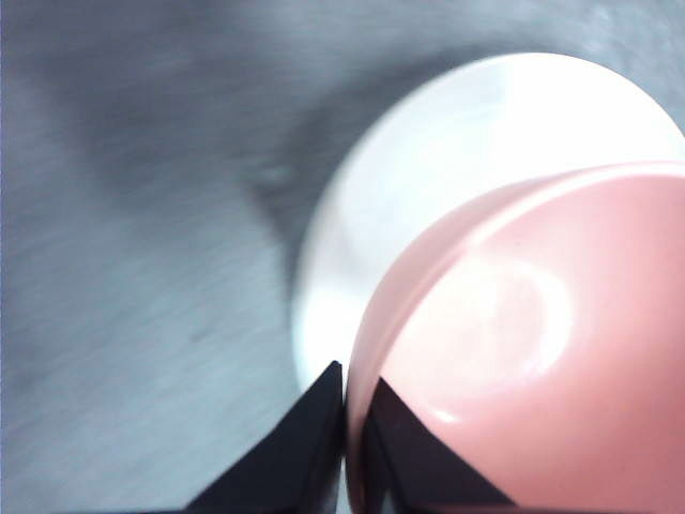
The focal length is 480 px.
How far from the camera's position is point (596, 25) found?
0.750 ft

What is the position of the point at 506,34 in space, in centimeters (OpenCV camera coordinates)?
(6.9, -9.9, 21.7)

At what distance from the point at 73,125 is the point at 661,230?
0.639 ft

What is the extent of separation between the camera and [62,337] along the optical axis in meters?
0.183

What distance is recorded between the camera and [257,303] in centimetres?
20.1

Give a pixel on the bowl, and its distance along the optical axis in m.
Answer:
(535,343), 0.154 m

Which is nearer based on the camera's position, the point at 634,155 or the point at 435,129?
the point at 435,129

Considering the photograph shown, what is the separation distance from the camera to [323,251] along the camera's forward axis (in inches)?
7.32

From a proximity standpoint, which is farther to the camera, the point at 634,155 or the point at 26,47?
the point at 634,155

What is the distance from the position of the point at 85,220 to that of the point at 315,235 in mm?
86

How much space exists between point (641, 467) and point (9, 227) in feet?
0.724

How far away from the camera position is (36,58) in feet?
0.570

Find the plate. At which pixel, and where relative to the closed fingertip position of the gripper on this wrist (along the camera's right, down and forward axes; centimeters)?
(460,150), offset (4.6, -7.5, 8.3)

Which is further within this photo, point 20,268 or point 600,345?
point 20,268

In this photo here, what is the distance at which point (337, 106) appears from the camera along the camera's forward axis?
201 millimetres

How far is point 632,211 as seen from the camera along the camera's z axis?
0.129 meters

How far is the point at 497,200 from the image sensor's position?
0.326ft

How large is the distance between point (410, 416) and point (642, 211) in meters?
0.085

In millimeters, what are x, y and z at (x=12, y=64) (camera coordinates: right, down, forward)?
(-120, -68, 172)
